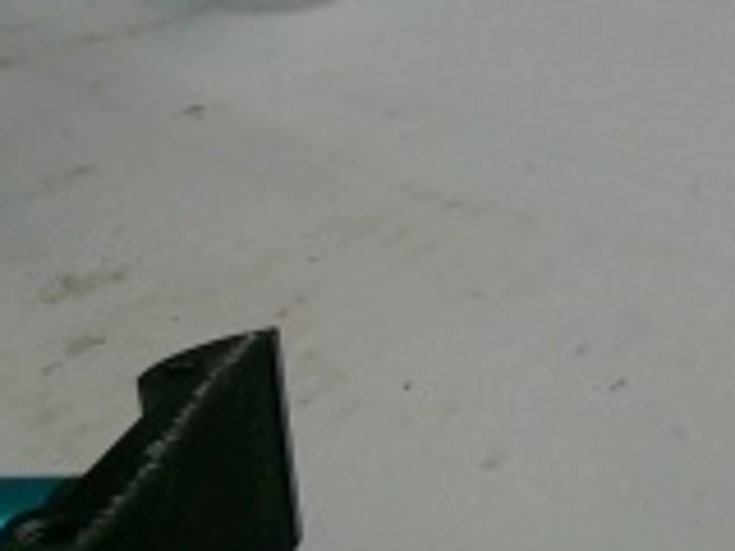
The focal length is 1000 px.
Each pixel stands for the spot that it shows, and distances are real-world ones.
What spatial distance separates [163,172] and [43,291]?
0.221 ft

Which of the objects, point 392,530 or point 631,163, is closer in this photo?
point 392,530

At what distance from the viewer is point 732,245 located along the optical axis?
236 millimetres

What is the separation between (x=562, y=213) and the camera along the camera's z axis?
0.264 meters

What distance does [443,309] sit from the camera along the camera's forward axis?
0.773ft

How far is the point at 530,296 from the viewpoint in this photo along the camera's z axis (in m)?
0.234

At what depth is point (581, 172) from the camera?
28.3 centimetres

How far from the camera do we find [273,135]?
34.4 cm

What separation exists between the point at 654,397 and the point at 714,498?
3.1 centimetres

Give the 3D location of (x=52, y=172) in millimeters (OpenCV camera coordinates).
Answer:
(-97, -32, 345)

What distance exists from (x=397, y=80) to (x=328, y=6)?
0.109 meters

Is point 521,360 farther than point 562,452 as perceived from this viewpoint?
Yes

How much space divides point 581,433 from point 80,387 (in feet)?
0.371

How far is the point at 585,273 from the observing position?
0.779ft

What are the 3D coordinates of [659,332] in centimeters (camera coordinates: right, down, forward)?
(6.4, 1.2, 21.1)

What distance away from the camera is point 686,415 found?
0.187 metres

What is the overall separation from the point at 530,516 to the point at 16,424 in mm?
116

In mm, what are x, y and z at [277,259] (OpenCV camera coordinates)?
(-22, -4, 270)

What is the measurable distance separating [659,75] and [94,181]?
18.7 cm

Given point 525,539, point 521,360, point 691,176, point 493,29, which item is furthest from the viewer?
point 493,29

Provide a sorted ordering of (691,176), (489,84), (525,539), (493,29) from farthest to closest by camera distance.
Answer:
(493,29) → (489,84) → (691,176) → (525,539)

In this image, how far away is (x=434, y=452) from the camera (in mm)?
193

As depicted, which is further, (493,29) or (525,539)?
(493,29)
